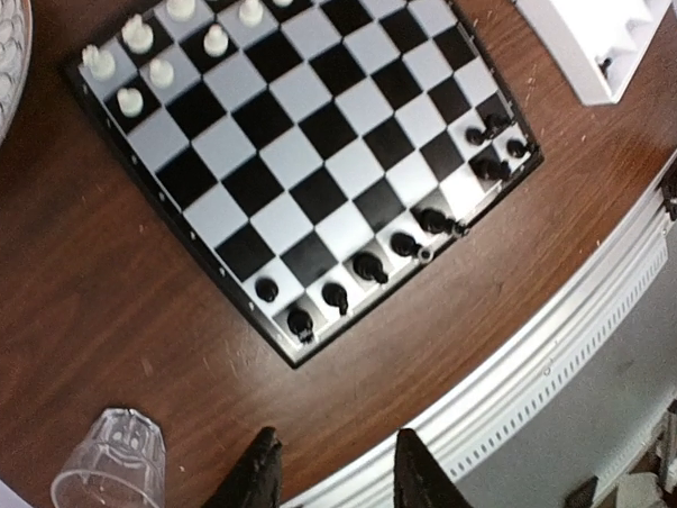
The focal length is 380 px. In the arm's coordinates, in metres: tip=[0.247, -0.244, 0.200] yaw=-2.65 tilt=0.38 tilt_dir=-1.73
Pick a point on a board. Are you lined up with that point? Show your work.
Board: at (318, 159)
Spot straight below the gripper: (280, 297)
Gap right in the image ≈ 0.026 m
Gap up in the image ≈ 0.094 m
Image right, in the arm's axes = (cos(yaw), sin(yaw)) = (cos(-2.65), sin(-2.65)) = (-0.882, -0.472)
Image up, in the arm's axes = (-sin(yaw), cos(yaw)) = (0.472, -0.882)
Move = gap right * image right + gap up * image up = 0.026 * (-0.882, -0.472) + 0.094 * (0.472, -0.882) = (0.021, -0.095) m
New position = tip + move = (0.247, -0.244) + (0.021, -0.095) = (0.268, -0.339) m
Length of the move = sqrt(0.021^2 + (-0.095)^2) = 0.097 m
Lined up (within 0.02 m)? 0.097 >= 0.02, so no
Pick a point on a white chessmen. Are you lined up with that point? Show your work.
White chessmen: at (98, 61)
Spot straight below the gripper: (280, 297)
Gap right in the image ≈ -0.121 m
Gap up in the image ≈ 0.159 m
Image right, in the arm's axes = (cos(yaw), sin(yaw)) = (cos(-2.65), sin(-2.65)) = (-0.882, -0.472)
Image up, in the arm's axes = (-sin(yaw), cos(yaw)) = (0.472, -0.882)
Move = gap right * image right + gap up * image up = -0.121 * (-0.882, -0.472) + 0.159 * (0.472, -0.882) = (0.182, -0.083) m
New position = tip + move = (0.247, -0.244) + (0.182, -0.083) = (0.429, -0.327) m
Length of the move = sqrt(0.182^2 + (-0.083)^2) = 0.200 m
Lined up (within 0.02 m)? 0.200 >= 0.02, so no
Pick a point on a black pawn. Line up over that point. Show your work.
Black pawn: at (332, 291)
Spot straight below the gripper: (280, 297)
Gap right in the image ≈ 0.036 m
Gap up in the image ≈ 0.002 m
Image right, in the arm's axes = (cos(yaw), sin(yaw)) = (cos(-2.65), sin(-2.65)) = (-0.882, -0.472)
Image up, in the arm's axes = (-sin(yaw), cos(yaw)) = (0.472, -0.882)
Move = gap right * image right + gap up * image up = 0.036 * (-0.882, -0.472) + 0.002 * (0.472, -0.882) = (-0.031, -0.019) m
New position = tip + move = (0.247, -0.244) + (-0.031, -0.019) = (0.216, -0.263) m
Length of the move = sqrt((-0.031)^2 + (-0.019)^2) = 0.036 m
Lined up before moving (within 0.02 m)? 0.036 >= 0.02, so no
